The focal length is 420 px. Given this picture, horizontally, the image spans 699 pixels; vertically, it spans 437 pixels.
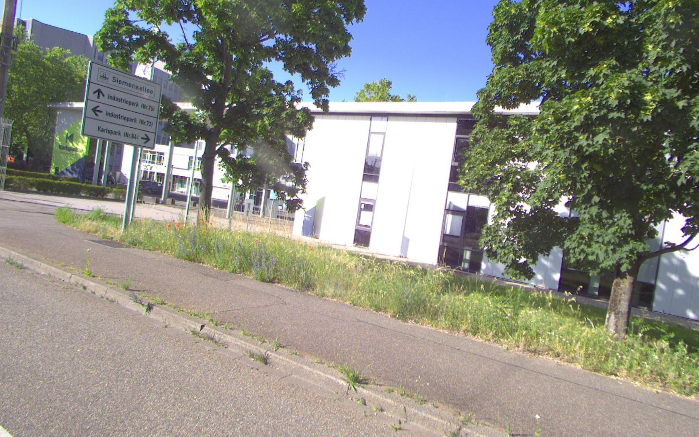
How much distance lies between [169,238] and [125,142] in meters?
3.20

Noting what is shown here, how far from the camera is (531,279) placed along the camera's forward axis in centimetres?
874

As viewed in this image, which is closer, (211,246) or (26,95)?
(211,246)

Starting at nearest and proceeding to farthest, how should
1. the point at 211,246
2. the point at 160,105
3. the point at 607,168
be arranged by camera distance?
the point at 607,168 → the point at 211,246 → the point at 160,105

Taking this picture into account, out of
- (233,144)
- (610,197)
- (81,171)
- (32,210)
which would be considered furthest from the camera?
(81,171)

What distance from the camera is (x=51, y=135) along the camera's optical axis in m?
49.4

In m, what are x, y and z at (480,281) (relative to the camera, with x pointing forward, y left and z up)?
(16.76, -5.34, -2.47)

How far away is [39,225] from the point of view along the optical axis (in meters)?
12.3

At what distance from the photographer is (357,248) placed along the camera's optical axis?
24.5 meters

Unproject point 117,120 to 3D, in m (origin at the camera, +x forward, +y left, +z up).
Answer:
(11.14, 6.06, 2.46)

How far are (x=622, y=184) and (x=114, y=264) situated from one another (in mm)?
8437

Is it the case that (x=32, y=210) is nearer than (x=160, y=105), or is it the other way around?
(x=160, y=105)

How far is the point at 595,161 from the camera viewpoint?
5512mm

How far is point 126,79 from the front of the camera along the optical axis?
11.2m

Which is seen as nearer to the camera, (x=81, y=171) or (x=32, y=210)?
(x=32, y=210)

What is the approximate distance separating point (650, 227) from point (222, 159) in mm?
12631

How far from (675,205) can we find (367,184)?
62.9ft

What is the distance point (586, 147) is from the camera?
489 cm

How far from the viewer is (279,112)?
43.4ft

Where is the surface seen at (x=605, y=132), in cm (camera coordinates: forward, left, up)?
(478, -301, 98)

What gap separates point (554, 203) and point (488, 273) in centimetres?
1158

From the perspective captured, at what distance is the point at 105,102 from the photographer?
10.9m

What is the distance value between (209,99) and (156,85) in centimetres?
241
